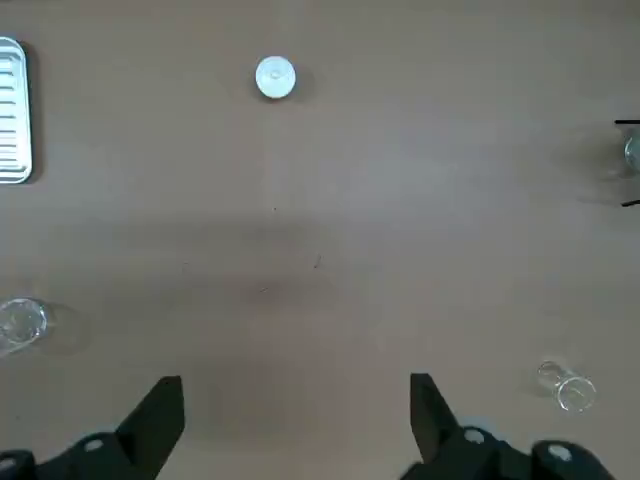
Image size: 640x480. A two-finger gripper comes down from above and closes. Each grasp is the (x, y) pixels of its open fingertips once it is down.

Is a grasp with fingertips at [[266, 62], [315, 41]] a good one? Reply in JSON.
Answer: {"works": false, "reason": "finger_hits_object"}

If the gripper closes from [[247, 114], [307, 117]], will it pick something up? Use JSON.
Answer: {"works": false, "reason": "misses"}

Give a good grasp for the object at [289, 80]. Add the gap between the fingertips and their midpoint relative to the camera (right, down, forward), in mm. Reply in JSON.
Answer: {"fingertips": [[254, 94], [302, 72]], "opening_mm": 72, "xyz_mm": [-59, -216, 527]}

